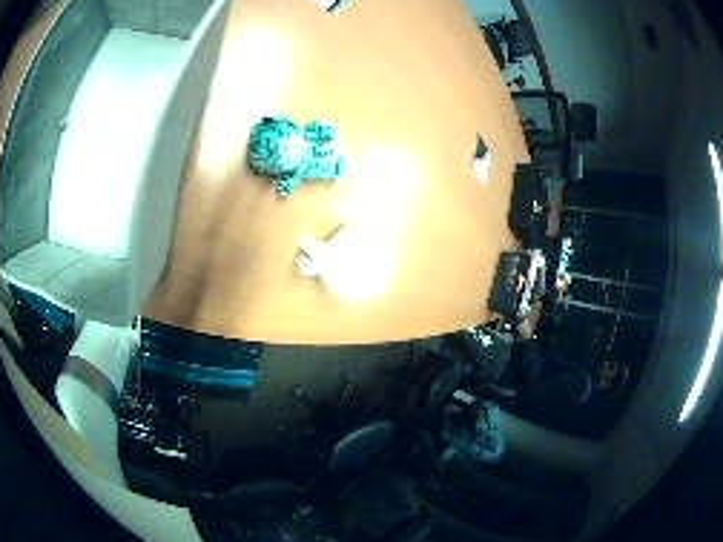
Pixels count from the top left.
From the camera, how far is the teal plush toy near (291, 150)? 23.7 centimetres or so.
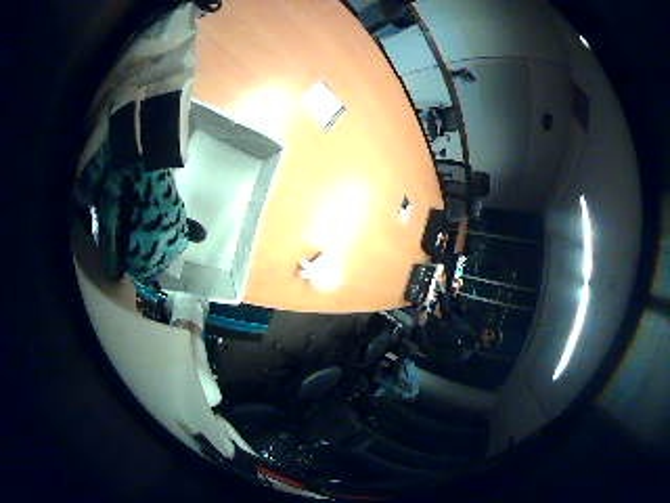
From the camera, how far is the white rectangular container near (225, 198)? 32.8 centimetres or so.
